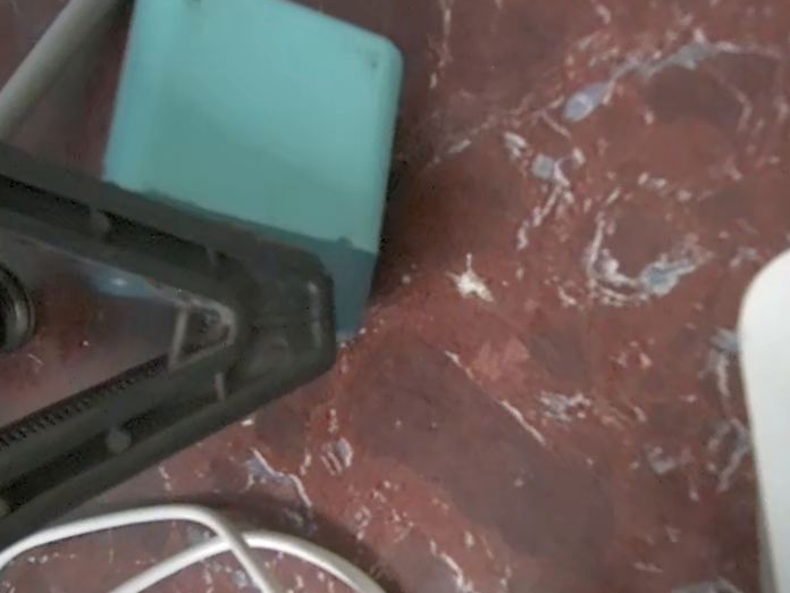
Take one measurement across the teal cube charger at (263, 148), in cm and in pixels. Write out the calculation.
True size ≈ 4.3 cm
Edge pixels: (117, 93), (385, 195)
Apparent size = √((385 - 117)² + (195 - 93)²) = 287 px
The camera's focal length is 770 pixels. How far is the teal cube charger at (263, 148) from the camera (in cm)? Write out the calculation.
Depth = focal length · true size / apparent size = 770 · 4.3 / 287 = 11.5 cm
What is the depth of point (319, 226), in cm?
12.2
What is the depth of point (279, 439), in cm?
14.9
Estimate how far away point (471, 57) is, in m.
0.13
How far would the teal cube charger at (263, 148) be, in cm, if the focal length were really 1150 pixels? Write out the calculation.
Depth = focal length · true size / apparent size = 1150 · 4.3 / 287 = 17.2 cm
